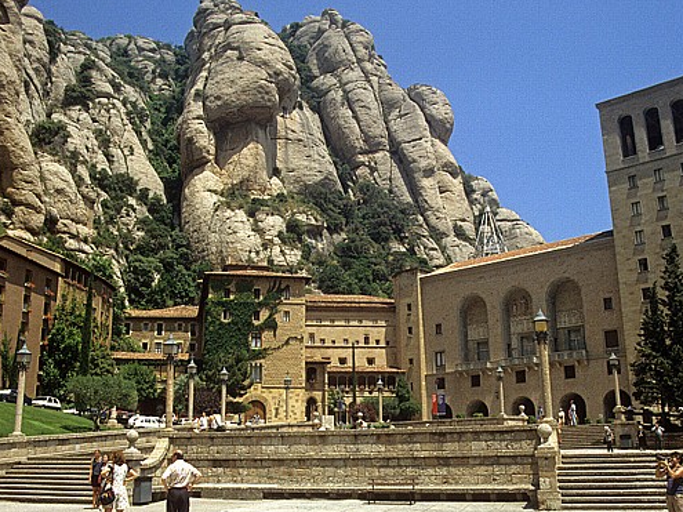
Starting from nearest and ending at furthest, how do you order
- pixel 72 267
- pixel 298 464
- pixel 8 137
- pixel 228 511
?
pixel 228 511 → pixel 298 464 → pixel 72 267 → pixel 8 137

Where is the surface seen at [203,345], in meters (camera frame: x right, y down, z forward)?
(-12.94, 8.40, 63.41)

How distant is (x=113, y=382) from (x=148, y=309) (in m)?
36.8

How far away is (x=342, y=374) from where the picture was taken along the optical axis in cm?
6787

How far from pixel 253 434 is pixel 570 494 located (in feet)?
33.4

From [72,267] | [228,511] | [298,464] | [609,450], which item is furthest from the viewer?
[72,267]

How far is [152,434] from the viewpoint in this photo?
96.4ft

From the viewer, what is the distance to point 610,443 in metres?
28.4

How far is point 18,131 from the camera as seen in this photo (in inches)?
2732

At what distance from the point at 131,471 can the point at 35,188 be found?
57.9 meters

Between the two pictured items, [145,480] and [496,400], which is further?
[496,400]

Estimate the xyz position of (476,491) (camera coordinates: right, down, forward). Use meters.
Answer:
(3.74, 6.54, 19.07)

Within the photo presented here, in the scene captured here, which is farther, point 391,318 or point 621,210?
point 391,318

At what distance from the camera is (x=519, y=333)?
212 feet

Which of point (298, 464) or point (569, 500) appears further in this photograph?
point (298, 464)

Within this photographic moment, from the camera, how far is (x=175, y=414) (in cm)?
5827

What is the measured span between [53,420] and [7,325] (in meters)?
12.4

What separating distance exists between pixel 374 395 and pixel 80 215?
126 ft

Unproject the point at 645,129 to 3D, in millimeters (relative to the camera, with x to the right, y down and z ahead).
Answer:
(26472, -11089, 60248)

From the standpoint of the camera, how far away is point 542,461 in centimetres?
1752

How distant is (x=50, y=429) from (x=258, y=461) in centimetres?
1613

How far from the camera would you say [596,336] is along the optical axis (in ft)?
193

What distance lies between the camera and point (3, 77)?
69.8 meters
